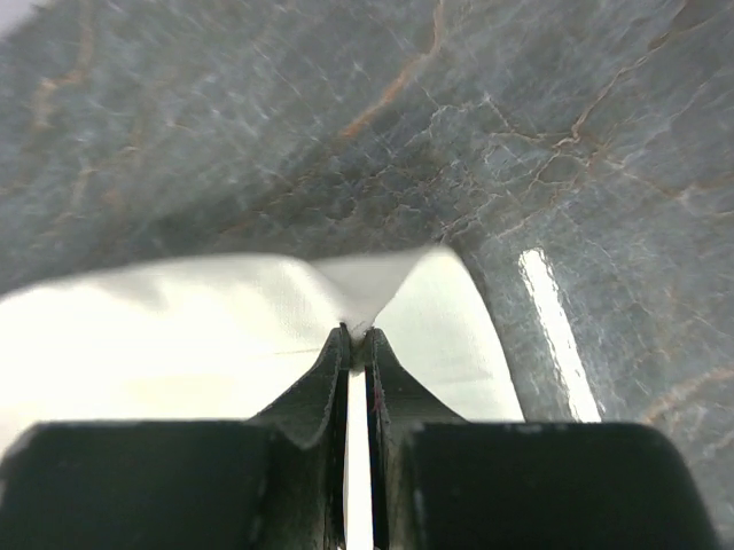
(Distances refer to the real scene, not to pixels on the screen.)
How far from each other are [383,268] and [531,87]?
13.6 cm

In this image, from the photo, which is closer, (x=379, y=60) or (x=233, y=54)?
(x=379, y=60)

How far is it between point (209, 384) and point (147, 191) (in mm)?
147

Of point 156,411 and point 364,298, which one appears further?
point 156,411

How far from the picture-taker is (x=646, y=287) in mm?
257

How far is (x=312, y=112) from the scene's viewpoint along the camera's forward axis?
283 millimetres

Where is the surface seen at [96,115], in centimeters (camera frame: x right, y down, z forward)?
(-19.4, -11.7, 32.1)

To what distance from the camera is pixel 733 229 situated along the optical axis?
0.788 feet

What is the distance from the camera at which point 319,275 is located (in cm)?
29.8

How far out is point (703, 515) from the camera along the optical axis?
30 mm

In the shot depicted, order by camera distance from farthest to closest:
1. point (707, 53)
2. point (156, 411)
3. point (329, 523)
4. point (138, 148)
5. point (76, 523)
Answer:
point (156, 411), point (138, 148), point (707, 53), point (329, 523), point (76, 523)

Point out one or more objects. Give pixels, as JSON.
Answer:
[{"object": "napkin", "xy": [172, 332]}]

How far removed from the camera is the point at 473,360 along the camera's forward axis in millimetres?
274

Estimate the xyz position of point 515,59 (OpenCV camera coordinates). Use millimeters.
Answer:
(84, -122, 249)

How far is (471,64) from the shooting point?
0.26 meters

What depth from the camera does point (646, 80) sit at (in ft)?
0.78

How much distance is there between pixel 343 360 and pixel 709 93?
248 millimetres

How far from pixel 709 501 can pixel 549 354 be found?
0.13m
